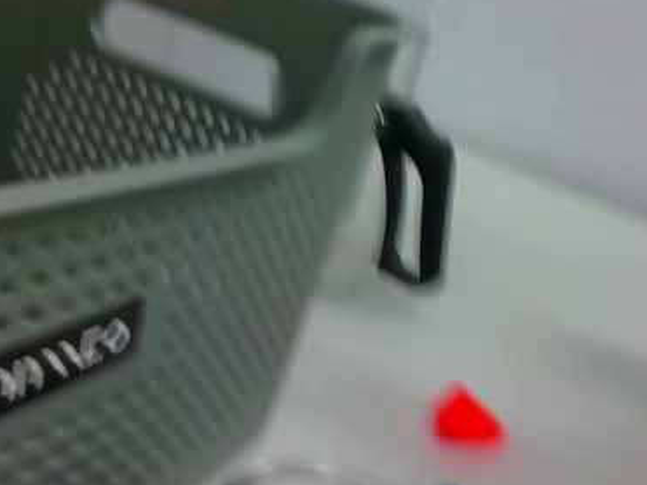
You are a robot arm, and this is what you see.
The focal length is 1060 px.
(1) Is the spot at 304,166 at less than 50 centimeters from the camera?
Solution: yep
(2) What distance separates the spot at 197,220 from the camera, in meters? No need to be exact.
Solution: around 0.32 meters
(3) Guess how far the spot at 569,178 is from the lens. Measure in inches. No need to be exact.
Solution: around 39 inches
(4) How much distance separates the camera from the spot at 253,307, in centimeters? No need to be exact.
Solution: around 38 centimeters
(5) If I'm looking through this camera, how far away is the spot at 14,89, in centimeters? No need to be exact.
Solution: around 52 centimeters
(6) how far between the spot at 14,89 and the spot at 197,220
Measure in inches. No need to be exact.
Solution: around 10 inches
